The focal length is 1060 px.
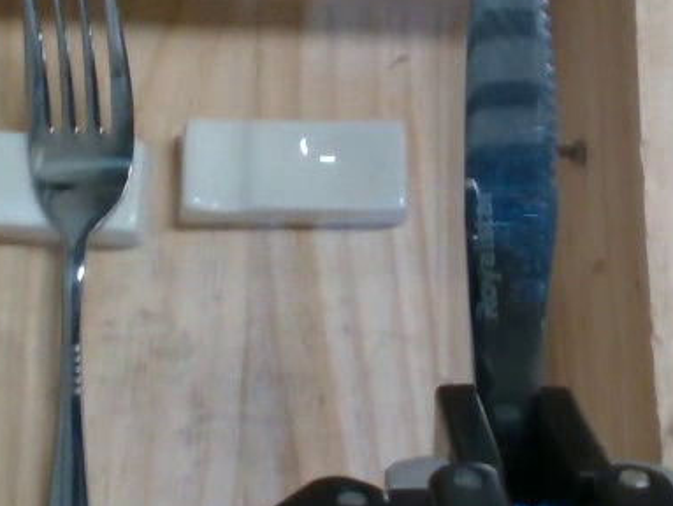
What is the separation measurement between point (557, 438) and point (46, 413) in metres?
0.22

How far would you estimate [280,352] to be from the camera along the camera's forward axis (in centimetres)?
34.8

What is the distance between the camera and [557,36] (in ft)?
1.16

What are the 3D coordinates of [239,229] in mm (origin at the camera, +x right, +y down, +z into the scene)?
(-32, -8, 356)

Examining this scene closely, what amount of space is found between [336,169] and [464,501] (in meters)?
0.23

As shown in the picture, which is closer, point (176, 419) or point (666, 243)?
point (666, 243)

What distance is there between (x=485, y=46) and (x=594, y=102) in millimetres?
149

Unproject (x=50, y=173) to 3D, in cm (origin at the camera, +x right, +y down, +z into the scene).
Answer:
(-9.0, -2.5, 33.3)

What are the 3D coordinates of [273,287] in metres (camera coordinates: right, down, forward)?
(-0.021, 0.011, 0.352)

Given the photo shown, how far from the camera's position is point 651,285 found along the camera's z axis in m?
0.27

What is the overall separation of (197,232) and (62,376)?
0.06 m

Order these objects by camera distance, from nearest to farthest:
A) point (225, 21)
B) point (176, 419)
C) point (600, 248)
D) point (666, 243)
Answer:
point (666, 243)
point (600, 248)
point (176, 419)
point (225, 21)

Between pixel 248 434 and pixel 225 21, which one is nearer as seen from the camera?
pixel 248 434

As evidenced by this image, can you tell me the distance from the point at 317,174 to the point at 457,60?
0.234ft

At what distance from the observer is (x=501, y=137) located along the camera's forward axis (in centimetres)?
17.8

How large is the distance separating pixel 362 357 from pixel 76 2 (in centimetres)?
15.1

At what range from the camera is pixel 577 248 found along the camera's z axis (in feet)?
1.07

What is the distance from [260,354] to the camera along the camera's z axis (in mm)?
347

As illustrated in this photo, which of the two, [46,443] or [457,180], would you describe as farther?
[457,180]

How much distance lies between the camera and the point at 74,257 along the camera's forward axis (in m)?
0.33

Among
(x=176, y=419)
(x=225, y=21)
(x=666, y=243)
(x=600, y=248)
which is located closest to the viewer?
(x=666, y=243)

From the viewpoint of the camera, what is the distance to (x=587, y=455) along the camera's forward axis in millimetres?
153

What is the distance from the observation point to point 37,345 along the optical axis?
34.1 cm
